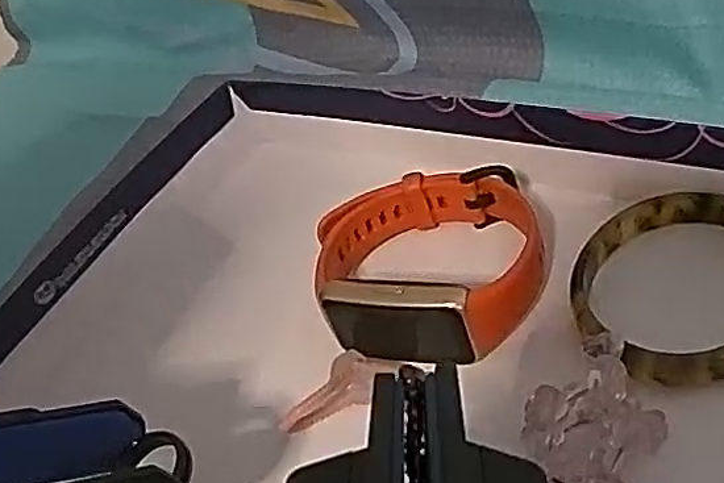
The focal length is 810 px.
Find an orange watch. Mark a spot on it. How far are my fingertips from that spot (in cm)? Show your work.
Where the fingertips would meet: at (412, 418), depth ≈ 12.9 cm
Orange watch: at (375, 317), depth ≈ 21.1 cm
Ahead = object depth − fingertip depth = 21.1 − 12.9 = 8.2 cm
Right of the fingertips ≈ -0.9 cm
Down from the fingertips ≈ -0.5 cm
Total distance = √(ahead² + right² + down²) = √(8.2² + (-0.9)² + (-0.5)²) = 8.3 cm
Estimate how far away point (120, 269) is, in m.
0.279
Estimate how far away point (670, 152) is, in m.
0.220
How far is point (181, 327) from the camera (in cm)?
25.9
